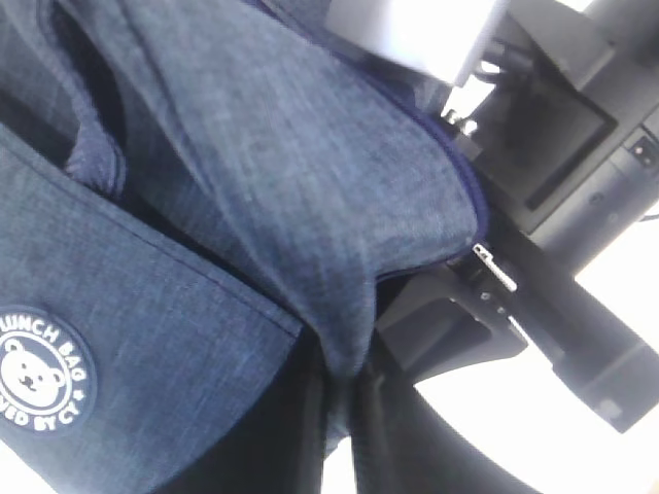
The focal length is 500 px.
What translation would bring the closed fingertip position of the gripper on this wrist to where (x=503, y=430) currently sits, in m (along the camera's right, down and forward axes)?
(0.088, 0.073, 0.146)

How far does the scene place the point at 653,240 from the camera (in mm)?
311

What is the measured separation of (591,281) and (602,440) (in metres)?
0.088

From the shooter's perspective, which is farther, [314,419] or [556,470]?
[556,470]

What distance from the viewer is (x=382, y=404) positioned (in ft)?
0.275

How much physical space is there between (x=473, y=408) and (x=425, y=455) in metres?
0.223

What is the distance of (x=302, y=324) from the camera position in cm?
11.2

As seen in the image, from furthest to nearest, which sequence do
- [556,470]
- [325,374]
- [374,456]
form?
[556,470], [325,374], [374,456]

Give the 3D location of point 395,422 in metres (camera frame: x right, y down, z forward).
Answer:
(0.010, 0.030, 0.078)

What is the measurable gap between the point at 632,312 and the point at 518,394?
0.292ft

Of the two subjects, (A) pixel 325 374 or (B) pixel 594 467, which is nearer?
(A) pixel 325 374

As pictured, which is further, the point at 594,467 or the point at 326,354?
the point at 594,467

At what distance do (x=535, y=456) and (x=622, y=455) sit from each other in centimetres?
4.8

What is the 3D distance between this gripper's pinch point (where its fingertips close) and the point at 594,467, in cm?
21.9

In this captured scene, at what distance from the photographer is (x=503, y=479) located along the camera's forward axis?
0.064 metres

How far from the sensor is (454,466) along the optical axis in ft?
0.218

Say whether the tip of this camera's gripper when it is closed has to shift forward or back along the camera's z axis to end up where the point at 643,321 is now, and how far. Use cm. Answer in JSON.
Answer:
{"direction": "forward", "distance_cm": 17.6}

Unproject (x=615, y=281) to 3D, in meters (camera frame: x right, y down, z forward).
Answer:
(0.169, 0.030, 0.302)

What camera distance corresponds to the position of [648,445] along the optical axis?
0.273 m

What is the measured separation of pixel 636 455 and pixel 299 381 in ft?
0.865

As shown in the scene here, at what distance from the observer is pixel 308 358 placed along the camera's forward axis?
0.099m

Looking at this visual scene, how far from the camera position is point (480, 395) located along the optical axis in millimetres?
271

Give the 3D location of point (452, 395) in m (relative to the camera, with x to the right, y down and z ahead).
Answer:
(0.066, 0.089, 0.275)

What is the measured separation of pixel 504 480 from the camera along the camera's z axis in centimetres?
6.4

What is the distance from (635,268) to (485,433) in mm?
137

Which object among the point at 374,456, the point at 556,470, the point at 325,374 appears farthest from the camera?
the point at 556,470
